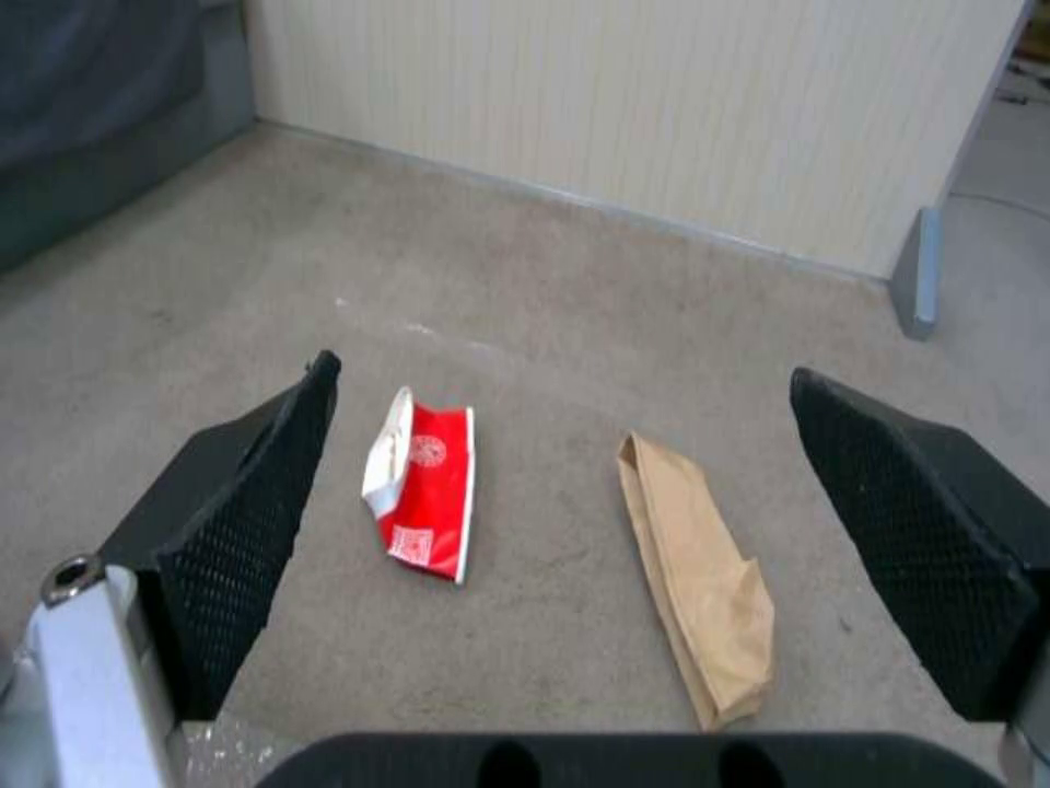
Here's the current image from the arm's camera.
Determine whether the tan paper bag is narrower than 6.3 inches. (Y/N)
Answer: Y
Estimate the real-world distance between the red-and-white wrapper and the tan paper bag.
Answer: 10.0 inches
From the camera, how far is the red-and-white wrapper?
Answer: 19.7 inches
